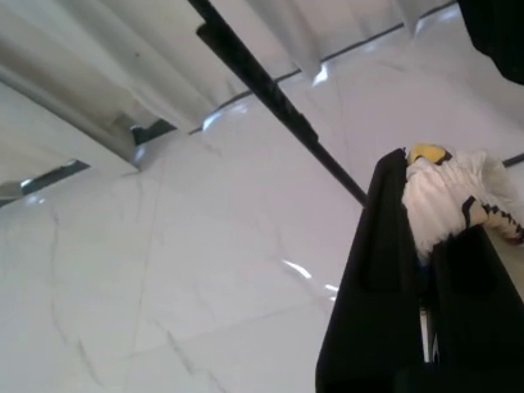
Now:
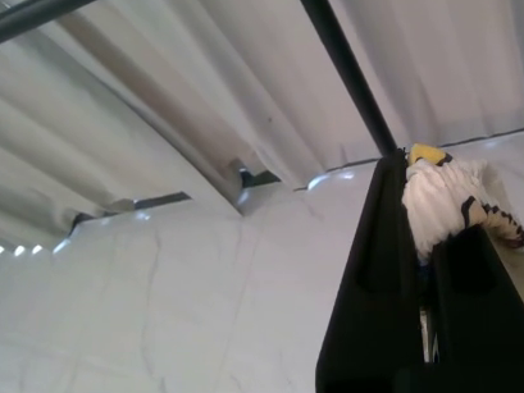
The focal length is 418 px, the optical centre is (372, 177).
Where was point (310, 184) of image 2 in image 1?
[205, 124]
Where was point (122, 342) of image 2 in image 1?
[32, 323]
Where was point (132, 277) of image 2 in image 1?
[33, 259]
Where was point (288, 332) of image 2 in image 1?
[201, 263]
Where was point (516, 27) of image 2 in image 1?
out of view
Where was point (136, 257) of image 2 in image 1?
[34, 240]
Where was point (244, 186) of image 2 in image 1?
[137, 141]
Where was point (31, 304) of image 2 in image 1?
out of view
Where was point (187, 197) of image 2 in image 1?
[84, 166]
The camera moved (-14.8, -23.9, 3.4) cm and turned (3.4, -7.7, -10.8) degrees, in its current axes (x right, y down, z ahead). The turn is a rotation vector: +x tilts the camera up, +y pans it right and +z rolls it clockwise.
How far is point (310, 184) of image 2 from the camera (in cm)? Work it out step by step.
Same point in image 1: (205, 124)
Lens distortion: small
Without the rotation = (205, 124) rotated by (-3.4, 7.7, 10.8) degrees = (278, 127)
Shift in y = 127 - 184 = -57 px
Pixels from centre = 127 - 177 = -50 px
Depth = (focal length * move down - pixels from centre * move ahead) / shift = (418 * (-23.9) - (-50) * 3.4) / (-57) = (-9990.2 - (-170)) / (-57) = -9820.2 / (-57) = 172.3 cm
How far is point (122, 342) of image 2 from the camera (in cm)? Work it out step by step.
Same point in image 1: (32, 323)
Lens distortion: small
Without the rotation = (32, 323) rotated by (-3.4, 7.7, 10.8) degrees = (91, 279)
Shift in y = 279 - 342 = -63 px
Pixels from centre = 279 - 177 = 102 px
Depth = (focal length * move down - pixels from centre * move ahead) / shift = (418 * (-23.9) - 102 * 3.4) / (-63) = (-9990.2 - 346.8) / (-63) = -10337 / (-63) = 164.1 cm
